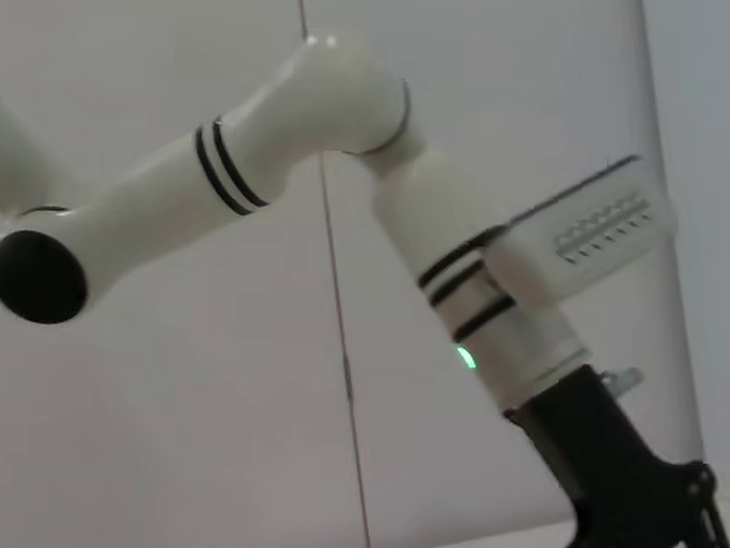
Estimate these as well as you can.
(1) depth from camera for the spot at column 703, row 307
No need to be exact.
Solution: ~99 cm
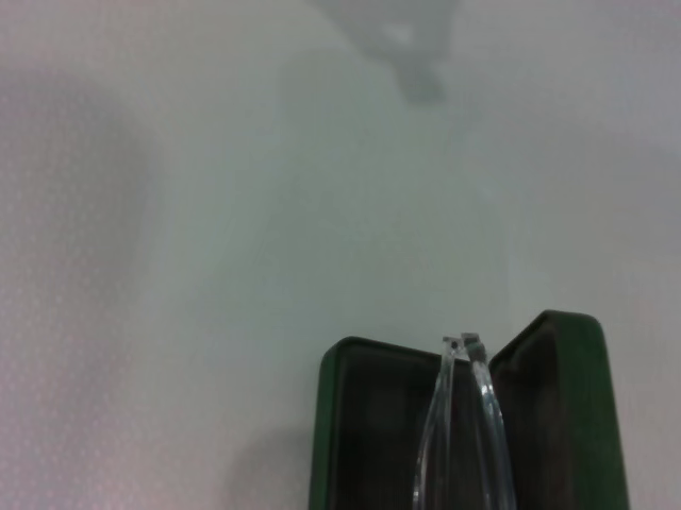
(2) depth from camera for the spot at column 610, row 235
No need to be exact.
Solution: ~35 cm
